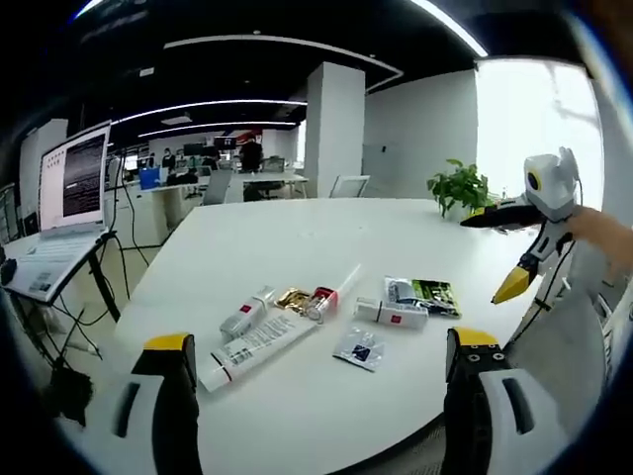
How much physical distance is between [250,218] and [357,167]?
2608mm

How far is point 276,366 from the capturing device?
0.224m

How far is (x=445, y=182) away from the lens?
92.2cm

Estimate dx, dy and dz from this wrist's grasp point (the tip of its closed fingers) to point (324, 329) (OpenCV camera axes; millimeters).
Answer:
(8, 91, 173)

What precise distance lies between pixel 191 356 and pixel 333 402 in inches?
7.01

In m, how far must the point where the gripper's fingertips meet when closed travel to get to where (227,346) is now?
0.166

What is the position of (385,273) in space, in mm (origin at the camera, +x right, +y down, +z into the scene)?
(147, 85, 460)

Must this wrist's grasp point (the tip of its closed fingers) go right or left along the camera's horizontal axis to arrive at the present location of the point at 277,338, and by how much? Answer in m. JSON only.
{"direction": "left", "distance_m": 0.055}

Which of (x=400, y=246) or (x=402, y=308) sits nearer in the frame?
(x=402, y=308)

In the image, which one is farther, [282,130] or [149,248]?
[282,130]

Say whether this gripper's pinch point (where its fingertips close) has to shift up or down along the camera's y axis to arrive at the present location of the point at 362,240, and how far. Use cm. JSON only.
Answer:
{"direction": "up", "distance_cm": 3.6}

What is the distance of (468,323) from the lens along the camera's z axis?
0.286 m

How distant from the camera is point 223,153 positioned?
14.487ft

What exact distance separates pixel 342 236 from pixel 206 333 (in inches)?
19.95

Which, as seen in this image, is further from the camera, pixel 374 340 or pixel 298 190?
pixel 298 190

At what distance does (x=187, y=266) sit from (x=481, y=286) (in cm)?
72.2

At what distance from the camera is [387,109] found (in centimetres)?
310.0

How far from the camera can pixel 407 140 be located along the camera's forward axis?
2823mm

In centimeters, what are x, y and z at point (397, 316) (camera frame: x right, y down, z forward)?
(11.9, 12.5, 29.6)

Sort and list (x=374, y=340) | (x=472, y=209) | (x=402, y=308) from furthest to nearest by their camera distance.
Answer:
(x=472, y=209), (x=402, y=308), (x=374, y=340)

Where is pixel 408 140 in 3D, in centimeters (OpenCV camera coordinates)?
(136.3, -149.8, 279.9)

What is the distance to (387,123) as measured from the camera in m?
3.162

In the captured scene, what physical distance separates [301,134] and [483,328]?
5.786 m

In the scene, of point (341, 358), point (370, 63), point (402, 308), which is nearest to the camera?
point (341, 358)

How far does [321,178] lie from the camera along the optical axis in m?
2.902

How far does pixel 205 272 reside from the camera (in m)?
0.415

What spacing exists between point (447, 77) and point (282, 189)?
3276 millimetres
